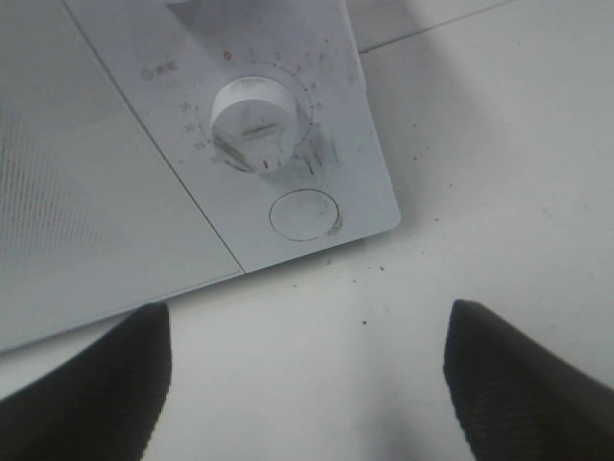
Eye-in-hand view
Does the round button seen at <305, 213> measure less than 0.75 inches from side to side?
no
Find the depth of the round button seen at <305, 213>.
That's 10 inches.
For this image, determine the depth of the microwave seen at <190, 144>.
Looks like 9 inches.
